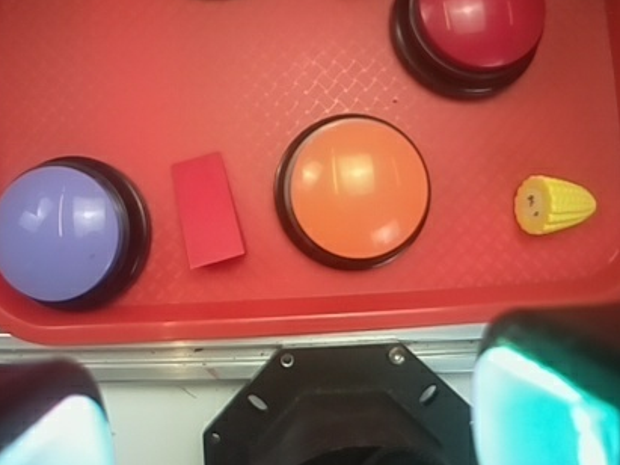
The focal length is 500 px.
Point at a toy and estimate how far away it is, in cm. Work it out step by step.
Pixel: (554, 206)
Edges: (515, 205), (596, 205)
Size in pixels = 596 - 515 = 81 px
True size ≈ 4.5 cm
Depth = focal length · true size / size in pixels = 500 · 4.5 / 81 = 27.8 cm
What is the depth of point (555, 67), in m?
0.30
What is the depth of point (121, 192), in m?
0.28
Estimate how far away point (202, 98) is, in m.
0.29
